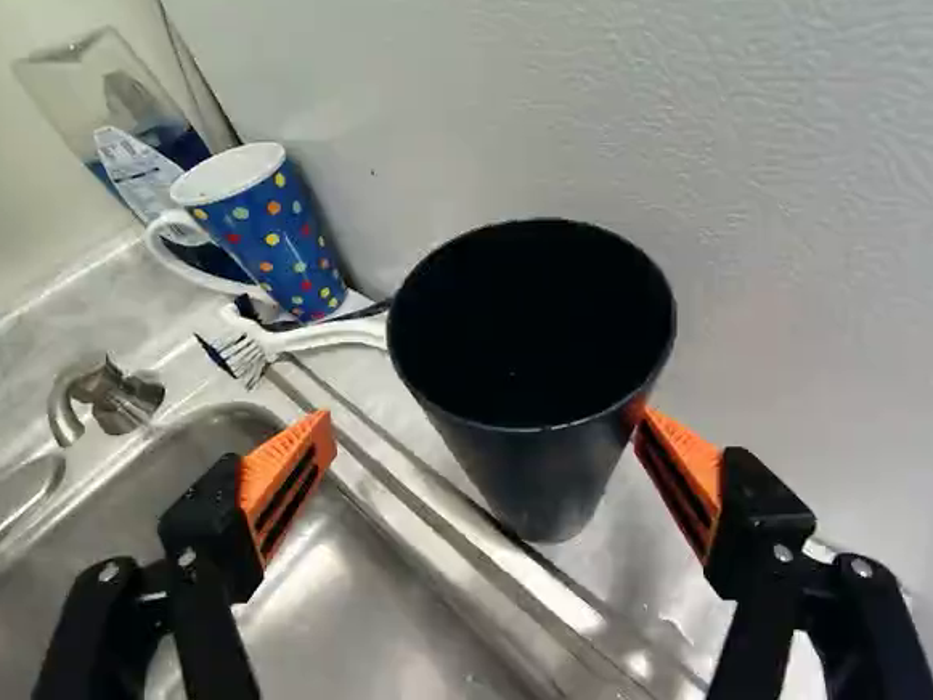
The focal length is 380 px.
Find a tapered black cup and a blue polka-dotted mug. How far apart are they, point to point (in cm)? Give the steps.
Tapered black cup: at (532, 371), depth ≈ 18.8 cm
Blue polka-dotted mug: at (285, 243), depth ≈ 31.0 cm
Difference across the image ≈ 20.6 cm
Depth difference = 31.0 - 18.8 = 12.2 cm
Distance = √(difference across the image² + depth difference²) = √(20.6² + 12.2²) = 23.9 cm
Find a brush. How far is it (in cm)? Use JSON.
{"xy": [301, 339], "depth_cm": 33.2}
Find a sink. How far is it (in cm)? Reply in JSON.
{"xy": [313, 596], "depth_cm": 39.9}
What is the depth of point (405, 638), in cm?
36.2
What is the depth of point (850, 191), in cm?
10.1
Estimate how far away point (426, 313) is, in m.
0.144
